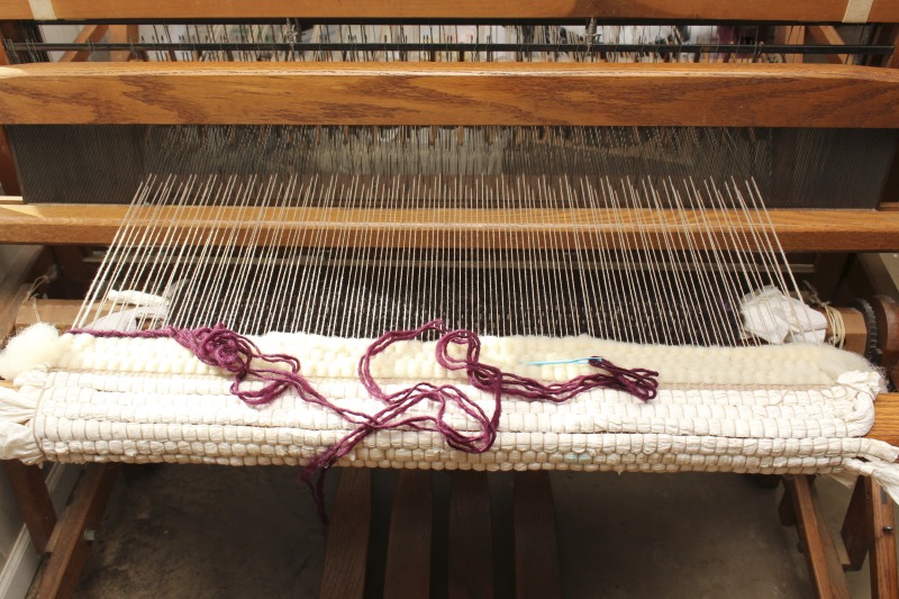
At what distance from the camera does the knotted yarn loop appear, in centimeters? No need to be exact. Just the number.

90

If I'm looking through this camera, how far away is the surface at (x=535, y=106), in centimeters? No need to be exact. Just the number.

103

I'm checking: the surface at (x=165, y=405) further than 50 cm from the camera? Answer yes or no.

yes

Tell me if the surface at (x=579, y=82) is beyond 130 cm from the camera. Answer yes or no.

no

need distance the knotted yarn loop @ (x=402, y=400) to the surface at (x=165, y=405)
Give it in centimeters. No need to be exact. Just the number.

21

